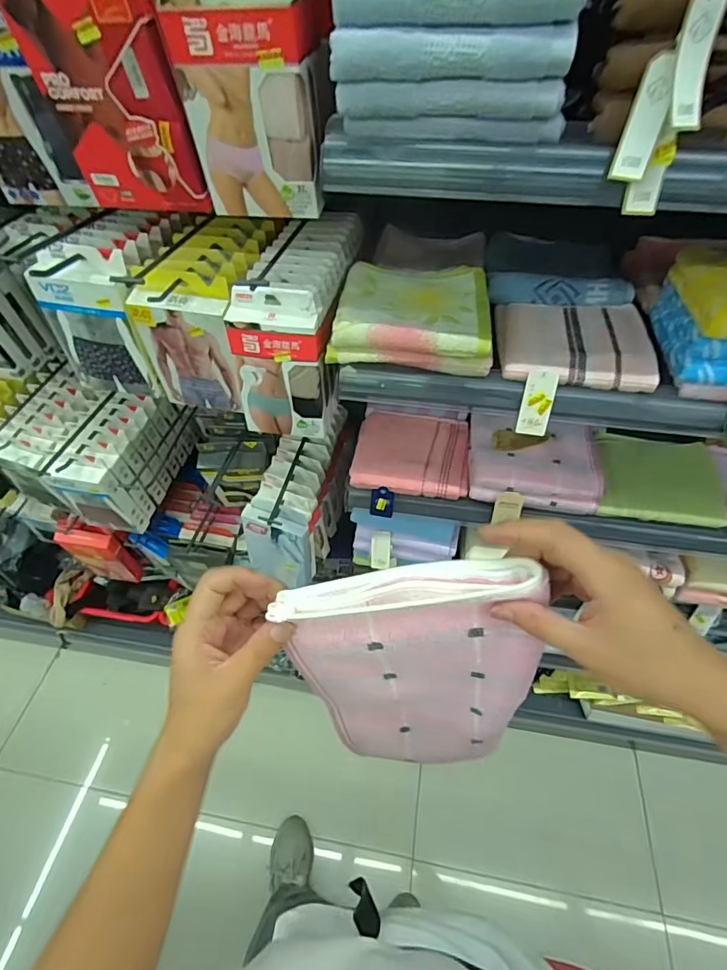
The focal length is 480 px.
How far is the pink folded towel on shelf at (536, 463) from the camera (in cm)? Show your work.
Edge pixels: (469, 456), (603, 475)
Physical span: about 22.1 cm
Span in the image = sqrt((603 - 469)^2 + (475 - 456)^2) = 135 px
Depth = focal length * physical span / span in the image = 480 * 22.1 / 135 = 78.6 cm
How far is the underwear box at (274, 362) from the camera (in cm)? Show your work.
Edge pixels: (334, 303), (251, 431)
Physical span: about 20.2 cm
Span in the image = sqrt((334 - 251)^2 + (431 - 303)^2) = 153 px
Depth = focal length * physical span / span in the image = 480 * 20.2 / 153 = 63.4 cm
